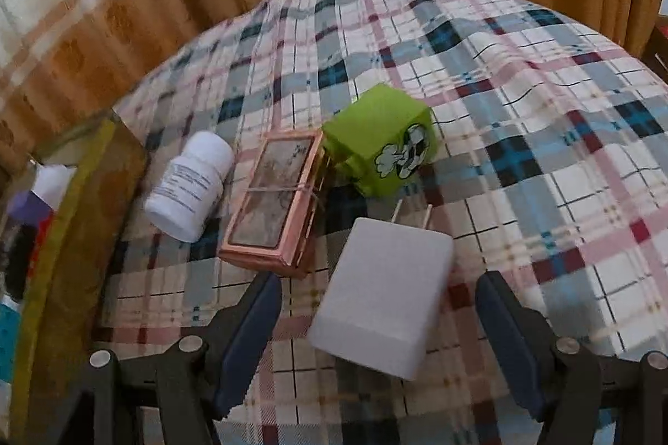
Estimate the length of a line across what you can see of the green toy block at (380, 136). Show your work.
Physical size ≈ 4.2 cm
Edges: (353, 103), (412, 174)
Size in pixels = √((412 - 353)² + (174 - 103)²) = 92 px
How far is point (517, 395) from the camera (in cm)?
7.0
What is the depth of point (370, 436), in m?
0.097
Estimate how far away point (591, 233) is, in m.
0.116
